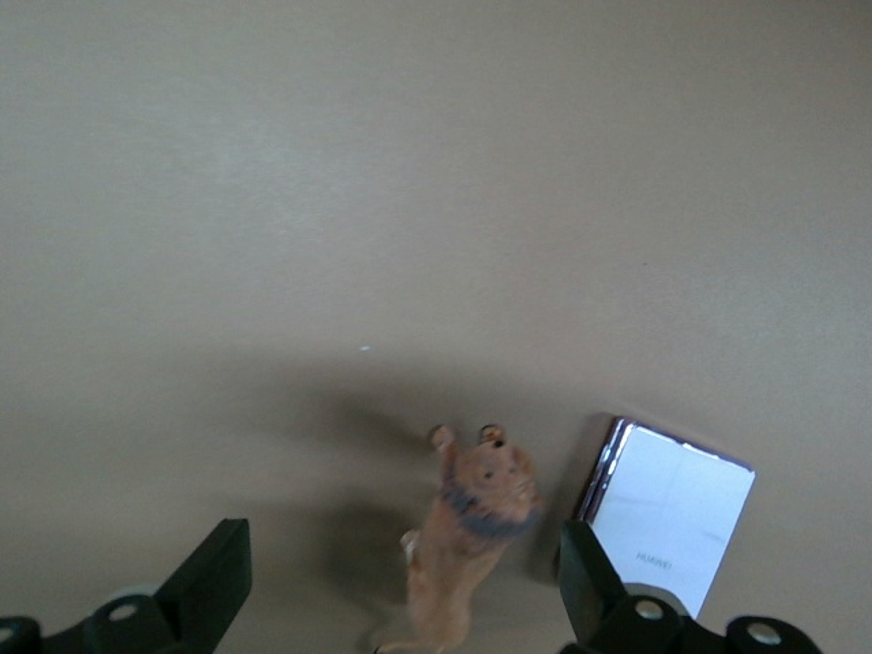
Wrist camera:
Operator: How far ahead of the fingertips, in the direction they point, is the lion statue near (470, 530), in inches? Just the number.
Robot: 0.4
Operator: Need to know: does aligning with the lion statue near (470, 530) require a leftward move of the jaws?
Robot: no
